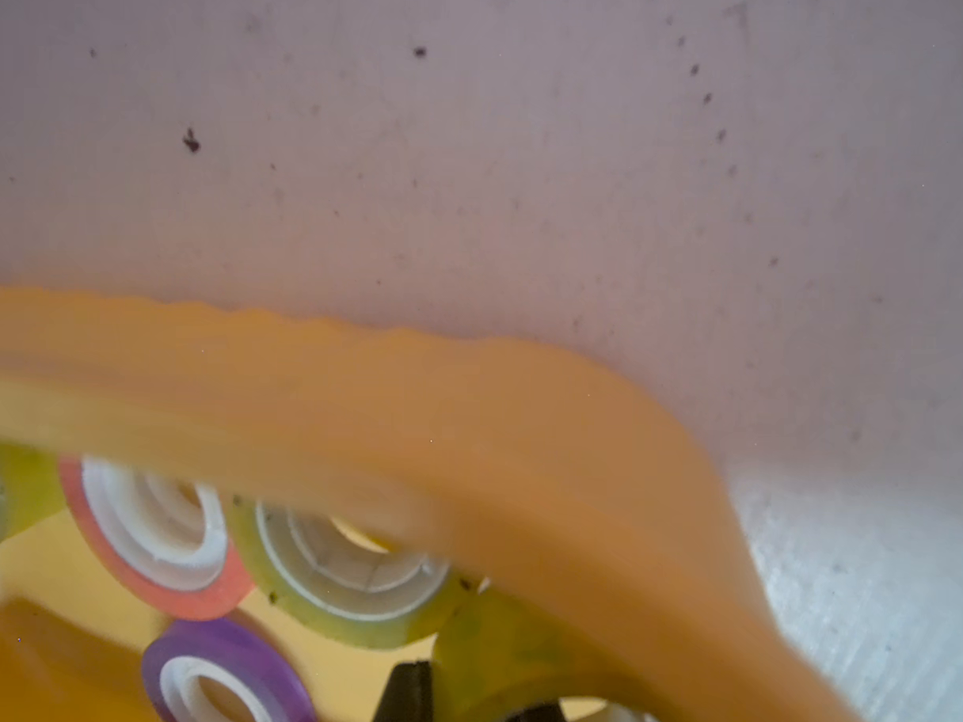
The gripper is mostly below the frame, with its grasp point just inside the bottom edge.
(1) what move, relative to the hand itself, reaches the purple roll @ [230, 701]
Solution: 78 millimeters to the left, 63 millimeters down and 43 millimeters forward to reach the purple roll @ [230, 701].
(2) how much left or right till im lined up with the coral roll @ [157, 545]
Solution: It's 79 millimeters to the left.
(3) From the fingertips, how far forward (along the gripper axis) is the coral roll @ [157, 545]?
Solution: About 35 millimeters.
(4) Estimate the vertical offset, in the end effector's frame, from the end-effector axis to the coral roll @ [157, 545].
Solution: Just 1 millimeter up.
